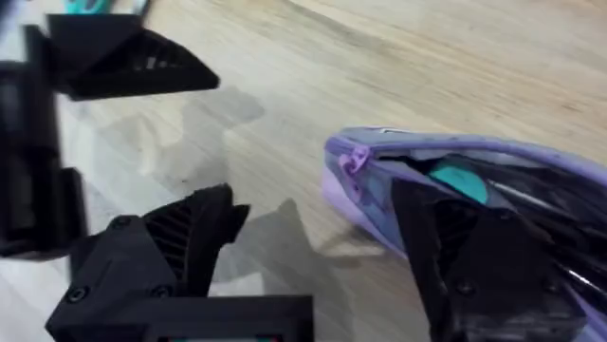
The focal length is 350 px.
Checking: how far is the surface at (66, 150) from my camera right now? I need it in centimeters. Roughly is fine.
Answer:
40 cm
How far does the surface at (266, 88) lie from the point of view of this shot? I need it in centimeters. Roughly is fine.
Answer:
34 cm
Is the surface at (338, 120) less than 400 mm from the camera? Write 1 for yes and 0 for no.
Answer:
1
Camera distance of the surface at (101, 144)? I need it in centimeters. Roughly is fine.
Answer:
39 cm
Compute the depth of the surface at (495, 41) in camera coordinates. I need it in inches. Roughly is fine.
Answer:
11 in
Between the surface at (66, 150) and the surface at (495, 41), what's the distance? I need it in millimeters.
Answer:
457 mm
